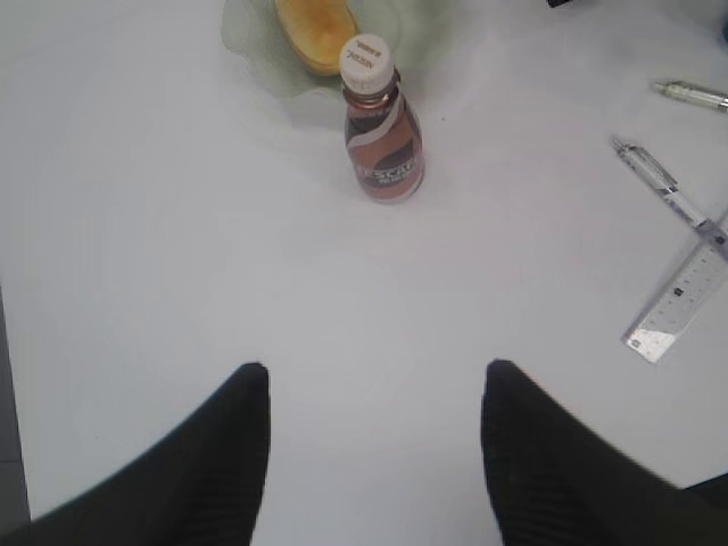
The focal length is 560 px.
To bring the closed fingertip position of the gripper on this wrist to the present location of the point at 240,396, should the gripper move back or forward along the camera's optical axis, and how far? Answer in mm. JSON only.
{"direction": "back", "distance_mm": 20}

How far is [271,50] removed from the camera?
0.50 meters

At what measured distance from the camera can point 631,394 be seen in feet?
1.34

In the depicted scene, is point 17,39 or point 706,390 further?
point 17,39

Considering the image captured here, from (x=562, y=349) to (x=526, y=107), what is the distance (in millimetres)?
208

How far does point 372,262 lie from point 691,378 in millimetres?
251

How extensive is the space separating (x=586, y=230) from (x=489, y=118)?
0.414ft

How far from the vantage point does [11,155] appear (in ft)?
1.81

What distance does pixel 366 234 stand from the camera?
47.3 centimetres

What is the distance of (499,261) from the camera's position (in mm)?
451

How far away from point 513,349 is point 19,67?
56.0 cm

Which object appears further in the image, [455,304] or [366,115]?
[455,304]

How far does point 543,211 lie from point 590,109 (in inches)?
3.93

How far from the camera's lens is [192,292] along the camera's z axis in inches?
18.97

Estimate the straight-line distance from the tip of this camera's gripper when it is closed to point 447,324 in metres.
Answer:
0.33

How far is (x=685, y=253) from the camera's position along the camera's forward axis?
0.43 m

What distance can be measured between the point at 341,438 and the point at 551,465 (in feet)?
1.21

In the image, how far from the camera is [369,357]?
1.458 ft

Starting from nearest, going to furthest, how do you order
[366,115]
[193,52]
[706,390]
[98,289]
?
[366,115] < [706,390] < [98,289] < [193,52]

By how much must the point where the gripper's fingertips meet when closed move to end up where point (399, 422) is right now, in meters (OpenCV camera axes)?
(0.024, 0.097, 0.307)

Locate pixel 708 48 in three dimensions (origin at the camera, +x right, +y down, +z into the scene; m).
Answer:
(0.290, -0.174, 0.476)

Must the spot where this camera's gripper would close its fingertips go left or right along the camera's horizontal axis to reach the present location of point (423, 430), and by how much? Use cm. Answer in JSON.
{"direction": "right", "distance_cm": 4.2}

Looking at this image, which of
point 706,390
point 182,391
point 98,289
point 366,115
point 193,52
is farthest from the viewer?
point 193,52

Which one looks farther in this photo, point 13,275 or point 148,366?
point 13,275

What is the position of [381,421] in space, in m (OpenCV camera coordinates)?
(0.013, 0.128, 0.429)

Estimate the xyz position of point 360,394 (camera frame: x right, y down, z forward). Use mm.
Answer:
(-4, 110, 437)

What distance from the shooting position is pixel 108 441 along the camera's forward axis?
0.46 metres
